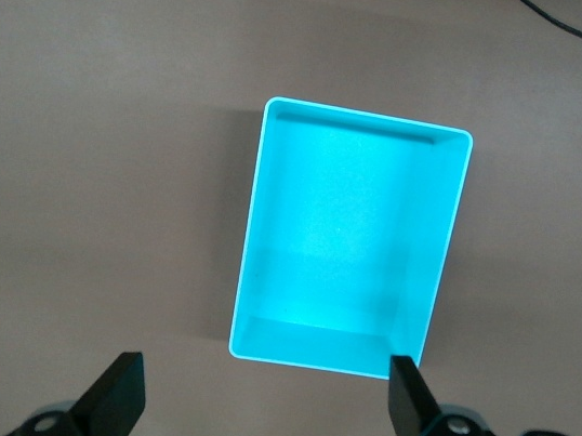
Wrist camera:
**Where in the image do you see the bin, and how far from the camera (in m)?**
349,243, 0.59 metres

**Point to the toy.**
I don't see the toy anywhere in the frame.

